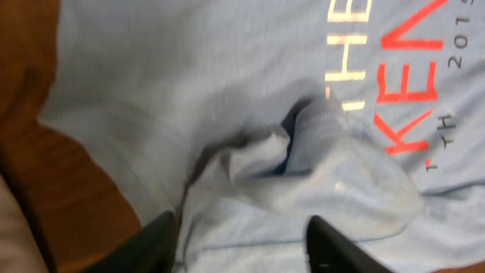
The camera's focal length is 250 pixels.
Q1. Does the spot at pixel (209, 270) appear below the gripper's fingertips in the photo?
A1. Yes.

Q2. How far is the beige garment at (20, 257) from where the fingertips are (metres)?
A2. 0.130 m.

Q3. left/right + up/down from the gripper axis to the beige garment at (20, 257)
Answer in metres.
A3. 0.120 m left and 0.045 m down.

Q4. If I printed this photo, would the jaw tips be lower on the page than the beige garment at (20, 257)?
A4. No.

